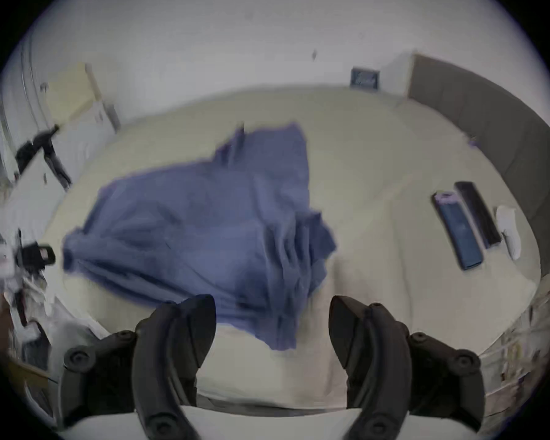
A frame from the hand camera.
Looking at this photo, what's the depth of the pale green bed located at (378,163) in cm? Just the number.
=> 28.6
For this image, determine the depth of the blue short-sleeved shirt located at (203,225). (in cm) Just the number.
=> 25.3
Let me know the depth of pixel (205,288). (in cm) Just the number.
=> 19.5
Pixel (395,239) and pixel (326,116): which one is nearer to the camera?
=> pixel (395,239)
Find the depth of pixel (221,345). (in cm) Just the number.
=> 15.7
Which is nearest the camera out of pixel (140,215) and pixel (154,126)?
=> pixel (140,215)
